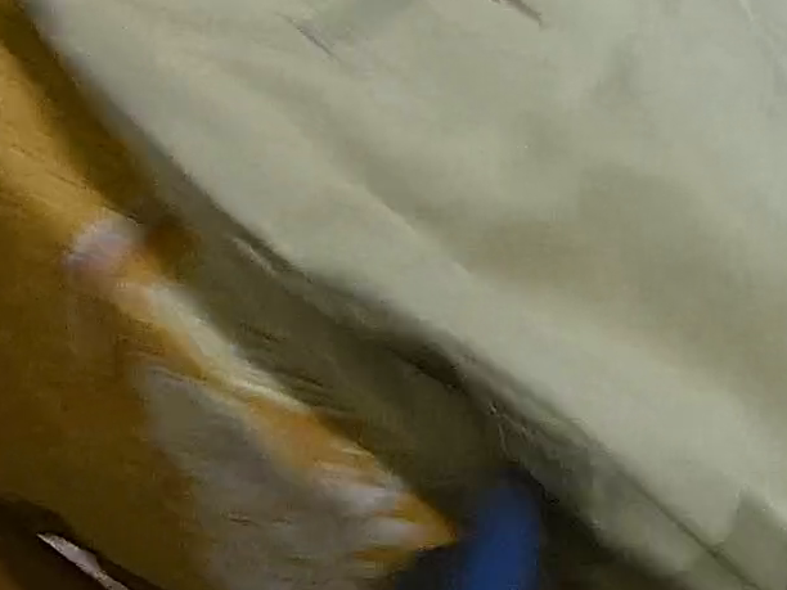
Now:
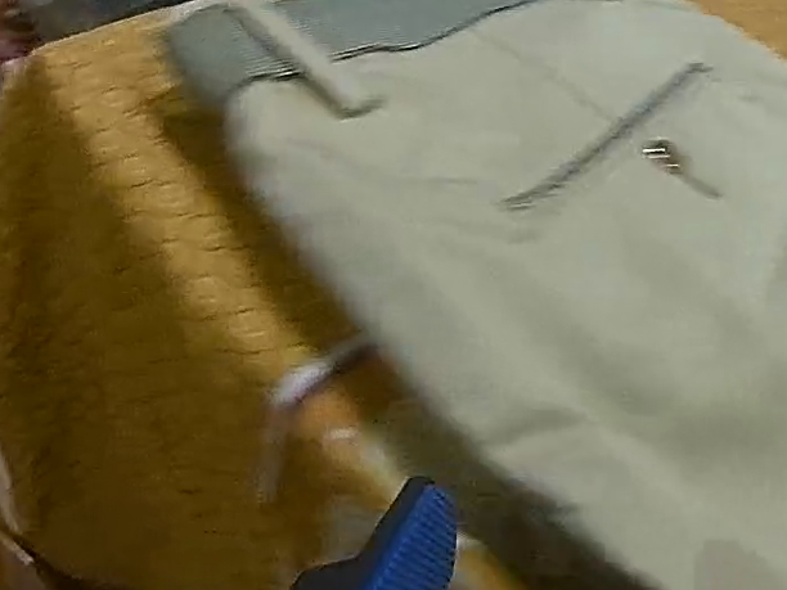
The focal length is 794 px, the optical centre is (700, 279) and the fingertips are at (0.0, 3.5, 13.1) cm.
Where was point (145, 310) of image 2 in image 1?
out of view
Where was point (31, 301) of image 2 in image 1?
out of view
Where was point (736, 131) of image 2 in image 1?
out of view
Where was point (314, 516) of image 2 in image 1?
[131, 382]
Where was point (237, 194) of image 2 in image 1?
[42, 59]
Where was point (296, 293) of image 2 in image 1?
[103, 154]
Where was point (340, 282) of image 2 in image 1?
[131, 124]
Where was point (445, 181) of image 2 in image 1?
[237, 16]
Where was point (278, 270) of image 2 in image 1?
[84, 131]
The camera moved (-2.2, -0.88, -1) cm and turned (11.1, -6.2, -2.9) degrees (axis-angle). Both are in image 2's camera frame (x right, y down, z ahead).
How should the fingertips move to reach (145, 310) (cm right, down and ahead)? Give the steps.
In image 1: out of view, so can't triangulate
Depth ≈ 14.4 cm
Right of the camera ≈ -12.3 cm
Down from the camera ≈ 0.7 cm
From the fingertips = (right, down, depth) − fingertips = (-12.3, 0.7, 14.4) − (0.0, 3.5, 13.1) = (-12.3, -2.8, 1.3) cm
Is that point where the fingertips would close? no
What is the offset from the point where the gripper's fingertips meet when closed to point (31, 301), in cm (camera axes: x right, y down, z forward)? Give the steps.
In image 1: out of view, so can't triangulate
Depth ≈ 18.1 cm
Right of the camera ≈ -20.8 cm
Down from the camera ≈ 0.7 cm
From the fingertips = (right, down, depth) − fingertips = (-20.8, 0.7, 18.1) − (0.0, 3.5, 13.1) = (-20.8, -2.8, 5.0) cm
Is that point where the fingertips would close? no
